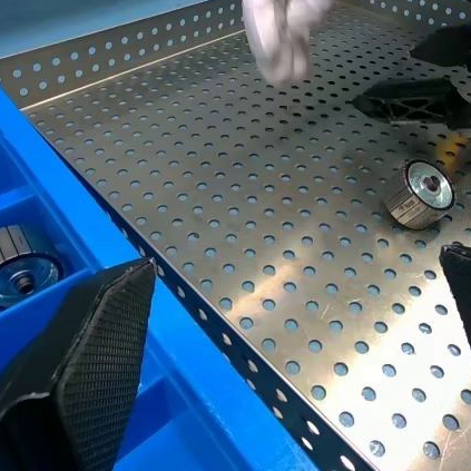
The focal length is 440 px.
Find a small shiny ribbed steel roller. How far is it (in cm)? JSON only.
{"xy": [420, 192], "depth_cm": 26.0}
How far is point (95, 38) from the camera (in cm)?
36.0
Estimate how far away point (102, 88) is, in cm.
36.8
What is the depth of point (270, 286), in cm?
22.8
